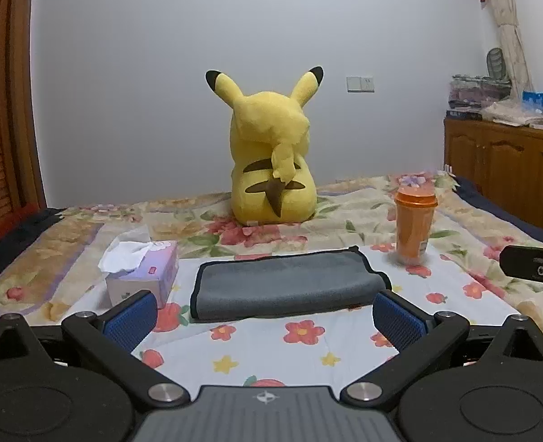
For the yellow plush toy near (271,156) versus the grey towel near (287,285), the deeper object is the yellow plush toy.
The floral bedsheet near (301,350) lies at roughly 39.2 cm from the camera.
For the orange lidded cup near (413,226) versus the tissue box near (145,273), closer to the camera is the tissue box.
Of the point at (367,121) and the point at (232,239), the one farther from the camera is the point at (367,121).
